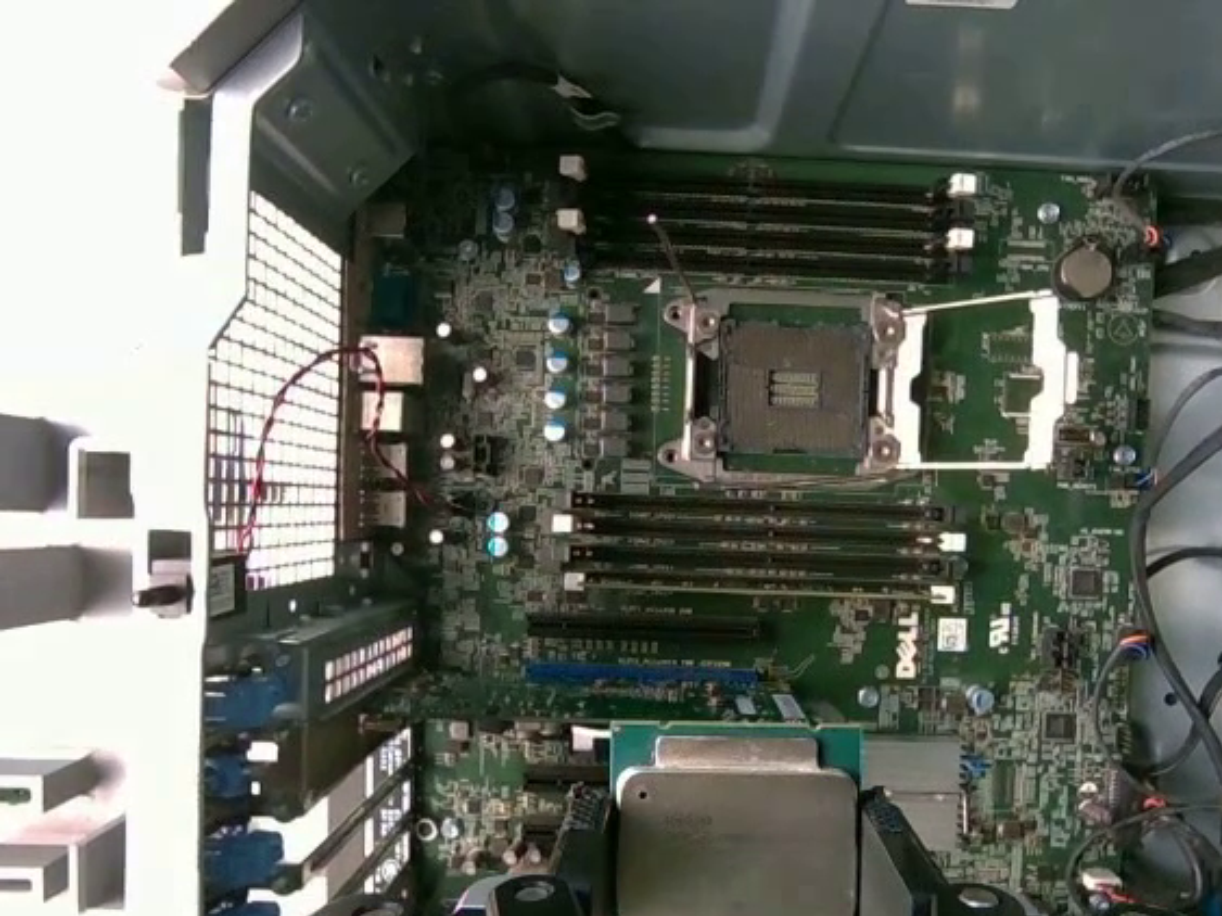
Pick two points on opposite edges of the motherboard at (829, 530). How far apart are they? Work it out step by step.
Actual size ≈ 28.8 cm
Opposite edges: (400, 530), (1123, 530)
Apparent size = 1123 - 400 = 723 px
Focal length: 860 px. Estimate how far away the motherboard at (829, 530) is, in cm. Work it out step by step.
Depth = focal length × actual size / apparent size = 860 × 28.8 / 723 = 34.3 cm
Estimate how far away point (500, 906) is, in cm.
10.3
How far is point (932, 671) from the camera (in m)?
0.346
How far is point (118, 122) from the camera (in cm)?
35.0
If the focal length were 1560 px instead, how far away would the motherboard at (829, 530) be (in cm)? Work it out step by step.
Depth = focal length × actual size / apparent size = 1560 × 28.8 / 723 = 62.1 cm
